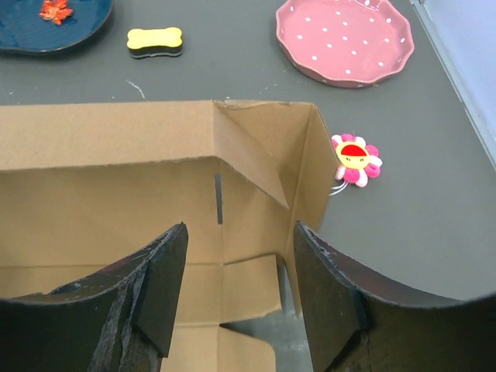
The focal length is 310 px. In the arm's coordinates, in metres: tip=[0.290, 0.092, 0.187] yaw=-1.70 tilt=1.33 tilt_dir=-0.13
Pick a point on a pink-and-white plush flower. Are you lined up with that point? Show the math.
Pink-and-white plush flower: at (359, 156)
Going straight down, the gripper lands at: (240, 285)
Error right in the picture: about 0.133 m
Error up in the picture: about 0.139 m
Picture right, in the arm's axes = (cos(yaw), sin(yaw)) = (cos(-1.70), sin(-1.70)) = (-0.129, -0.992)
Picture up, in the arm's axes = (-sin(yaw), cos(yaw)) = (0.992, -0.129)
Move = error right * picture right + error up * picture up = 0.133 * (-0.129, -0.992) + 0.139 * (0.992, -0.129) = (0.121, -0.150) m
Goal = tip + move = (0.290, 0.092) + (0.121, -0.150) = (0.411, -0.058) m
Length of the move = sqrt(0.121^2 + (-0.150)^2) = 0.193 m
Lined up (within 0.02 m)? 0.193 >= 0.02, so no
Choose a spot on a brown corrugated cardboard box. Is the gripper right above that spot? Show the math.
Brown corrugated cardboard box: at (97, 174)
Going straight down, the gripper lands at: (240, 285)
Error right in the picture: about -0.110 m
Error up in the picture: about 0.063 m
Picture right, in the arm's axes = (cos(yaw), sin(yaw)) = (cos(-1.70), sin(-1.70)) = (-0.129, -0.992)
Picture up, in the arm's axes = (-sin(yaw), cos(yaw)) = (0.992, -0.129)
Move = error right * picture right + error up * picture up = -0.110 * (-0.129, -0.992) + 0.063 * (0.992, -0.129) = (0.077, 0.101) m
Goal = tip + move = (0.290, 0.092) + (0.077, 0.101) = (0.367, 0.193) m
Length of the move = sqrt(0.077^2 + 0.101^2) = 0.127 m
Lined up (within 0.02 m)? 0.127 >= 0.02, so no
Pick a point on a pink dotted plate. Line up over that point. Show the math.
Pink dotted plate: at (345, 43)
Going straight down, the gripper lands at: (240, 285)
Error right in the picture: about 0.145 m
Error up in the picture: about 0.333 m
Picture right, in the arm's axes = (cos(yaw), sin(yaw)) = (cos(-1.70), sin(-1.70)) = (-0.129, -0.992)
Picture up, in the arm's axes = (-sin(yaw), cos(yaw)) = (0.992, -0.129)
Move = error right * picture right + error up * picture up = 0.145 * (-0.129, -0.992) + 0.333 * (0.992, -0.129) = (0.312, -0.187) m
Goal = tip + move = (0.290, 0.092) + (0.312, -0.187) = (0.602, -0.095) m
Length of the move = sqrt(0.312^2 + (-0.187)^2) = 0.364 m
Already lined up (within 0.02 m)? 0.364 >= 0.02, so no
